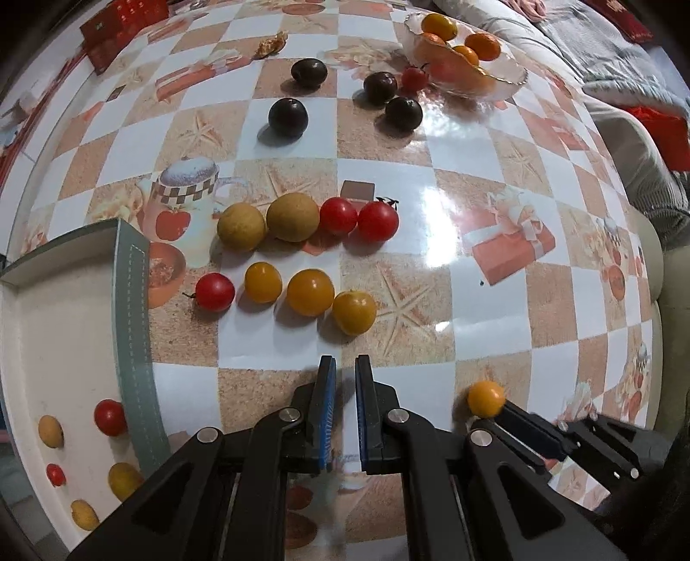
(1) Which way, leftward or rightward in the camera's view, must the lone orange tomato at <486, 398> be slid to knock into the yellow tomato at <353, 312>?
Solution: leftward
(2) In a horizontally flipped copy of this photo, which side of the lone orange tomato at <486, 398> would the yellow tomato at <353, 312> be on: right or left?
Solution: right
